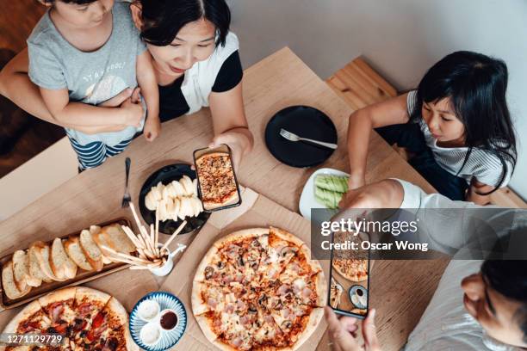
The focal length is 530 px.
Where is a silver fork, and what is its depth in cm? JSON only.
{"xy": [299, 138], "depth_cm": 153.3}
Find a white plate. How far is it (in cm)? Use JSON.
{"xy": [310, 192], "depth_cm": 147.8}
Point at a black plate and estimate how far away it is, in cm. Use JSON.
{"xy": [303, 129], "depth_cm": 157.5}
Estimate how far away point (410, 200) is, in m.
1.44
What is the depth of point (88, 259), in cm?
132.4
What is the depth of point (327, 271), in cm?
141.2
